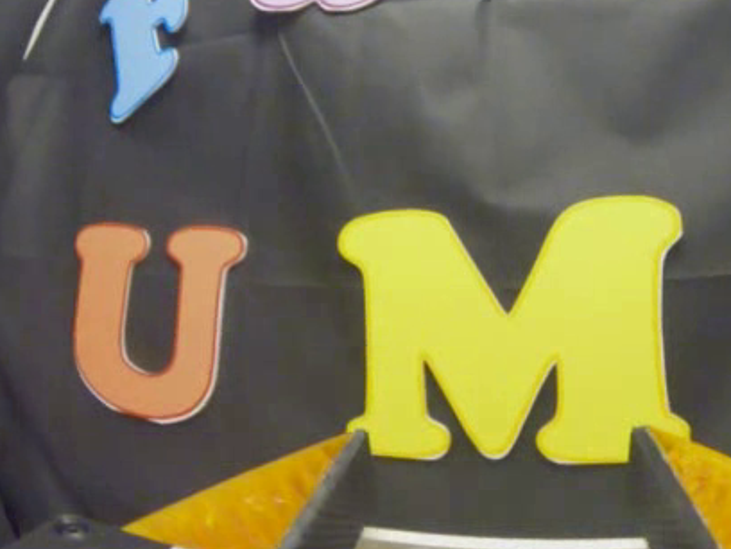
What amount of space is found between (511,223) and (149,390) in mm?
535

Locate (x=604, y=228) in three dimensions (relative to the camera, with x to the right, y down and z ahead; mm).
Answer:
(224, -45, 501)

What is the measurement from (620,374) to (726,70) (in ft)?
1.198

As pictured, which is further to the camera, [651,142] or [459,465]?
[459,465]

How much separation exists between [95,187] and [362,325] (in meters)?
0.511

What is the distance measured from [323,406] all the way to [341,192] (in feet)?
0.887

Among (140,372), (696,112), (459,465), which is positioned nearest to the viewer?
(696,112)

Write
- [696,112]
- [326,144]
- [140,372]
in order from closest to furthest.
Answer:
[696,112]
[326,144]
[140,372]

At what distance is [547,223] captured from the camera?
20.71 inches

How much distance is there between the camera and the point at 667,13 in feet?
1.573

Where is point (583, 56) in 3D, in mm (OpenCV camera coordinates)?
(222, -258, 522)

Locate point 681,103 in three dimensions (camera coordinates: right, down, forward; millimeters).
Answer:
(310, -188, 475)

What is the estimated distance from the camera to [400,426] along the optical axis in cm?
58.5

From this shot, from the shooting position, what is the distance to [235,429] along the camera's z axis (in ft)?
2.206

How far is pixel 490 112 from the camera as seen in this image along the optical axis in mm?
562

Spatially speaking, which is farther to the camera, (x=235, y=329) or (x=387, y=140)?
(x=235, y=329)

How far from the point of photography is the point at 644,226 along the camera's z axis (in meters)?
0.483

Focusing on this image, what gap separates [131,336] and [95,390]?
12.6 centimetres

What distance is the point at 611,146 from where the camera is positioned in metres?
0.506

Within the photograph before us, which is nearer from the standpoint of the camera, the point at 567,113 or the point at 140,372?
the point at 567,113

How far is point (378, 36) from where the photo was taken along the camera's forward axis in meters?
0.628

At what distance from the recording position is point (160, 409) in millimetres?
717

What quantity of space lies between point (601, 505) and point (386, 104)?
0.532 m
